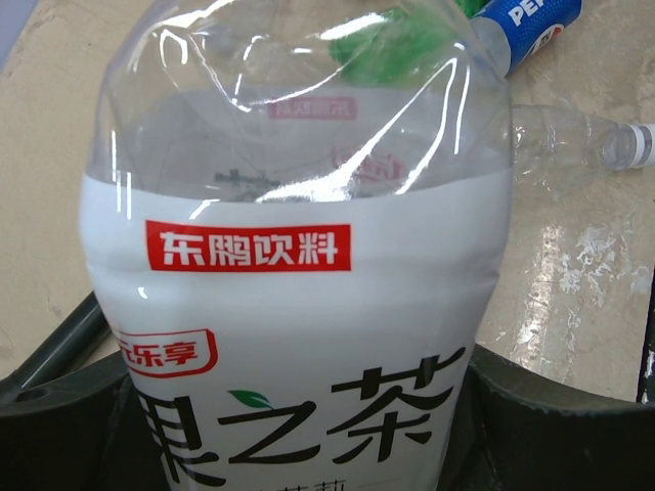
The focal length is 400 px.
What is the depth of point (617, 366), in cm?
26.5
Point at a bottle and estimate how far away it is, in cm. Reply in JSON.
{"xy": [294, 230], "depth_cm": 5.2}
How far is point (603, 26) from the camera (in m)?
0.334
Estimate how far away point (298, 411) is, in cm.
6.5
